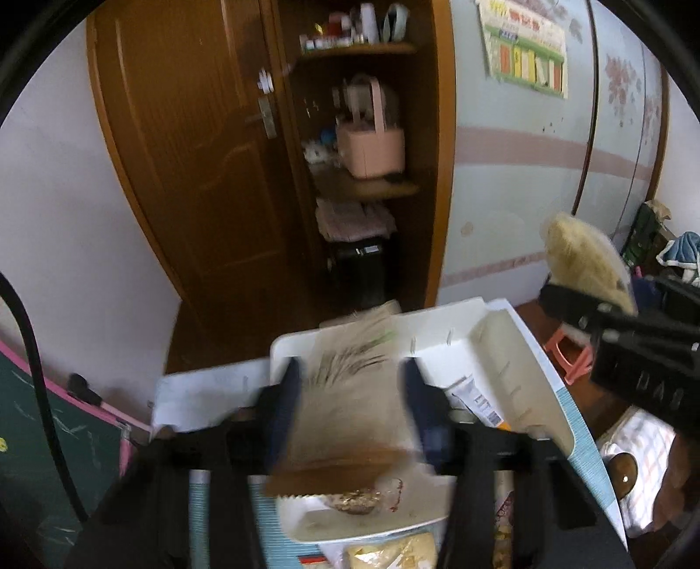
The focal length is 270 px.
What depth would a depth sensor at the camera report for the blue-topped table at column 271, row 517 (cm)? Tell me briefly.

Maybe 24.0 cm.

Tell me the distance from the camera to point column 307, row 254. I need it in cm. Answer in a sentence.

It's about 149.7 cm away.

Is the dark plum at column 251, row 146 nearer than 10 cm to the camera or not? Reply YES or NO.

I'd need a view that shows the dark plum, and this one doesn't.

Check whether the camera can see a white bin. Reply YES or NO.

YES

